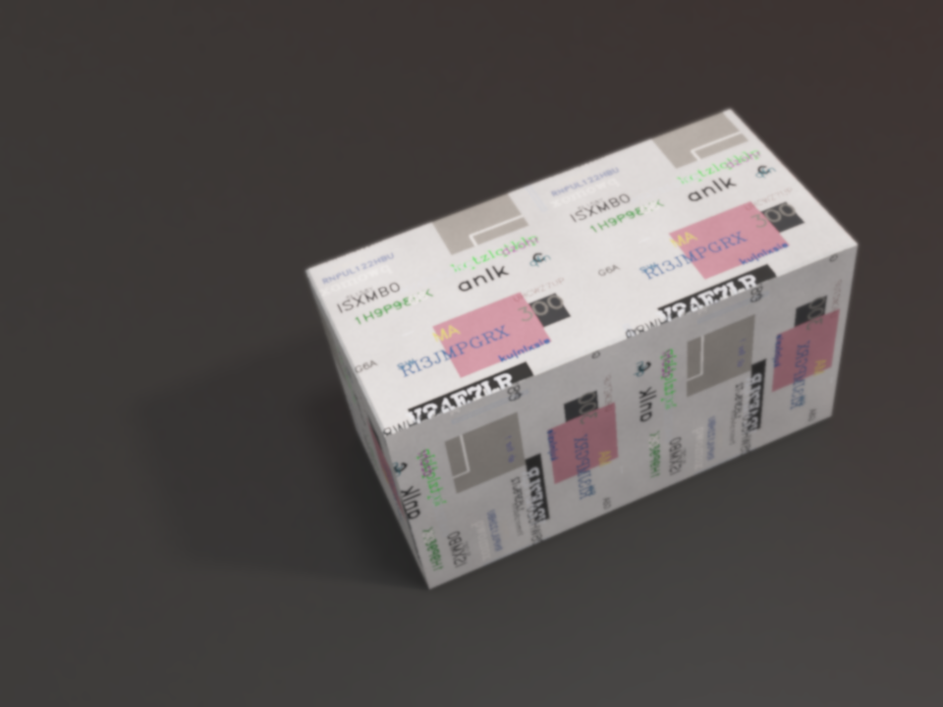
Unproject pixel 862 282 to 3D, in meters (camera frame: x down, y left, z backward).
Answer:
(-0.023, -0.126, -0.403)

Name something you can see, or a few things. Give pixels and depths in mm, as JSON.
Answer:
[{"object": "box", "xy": [587, 340], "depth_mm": 305}]

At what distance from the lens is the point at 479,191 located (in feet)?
1.486

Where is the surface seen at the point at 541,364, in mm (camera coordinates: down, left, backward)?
(3, -17, -302)

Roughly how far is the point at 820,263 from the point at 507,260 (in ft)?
0.260

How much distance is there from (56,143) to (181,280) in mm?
106

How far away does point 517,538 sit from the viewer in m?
0.348

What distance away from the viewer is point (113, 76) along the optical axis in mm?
528

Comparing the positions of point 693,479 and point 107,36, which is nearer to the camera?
point 693,479

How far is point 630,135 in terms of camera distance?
1.518 ft

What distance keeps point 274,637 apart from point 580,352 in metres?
0.120

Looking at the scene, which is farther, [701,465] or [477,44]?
[477,44]

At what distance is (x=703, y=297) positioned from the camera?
0.309 metres

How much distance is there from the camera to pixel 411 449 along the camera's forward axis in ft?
0.990

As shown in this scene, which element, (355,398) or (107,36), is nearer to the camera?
(355,398)

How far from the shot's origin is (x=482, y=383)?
0.300 meters

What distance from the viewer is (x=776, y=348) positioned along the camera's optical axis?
1.094 feet

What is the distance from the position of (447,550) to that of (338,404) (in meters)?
0.078
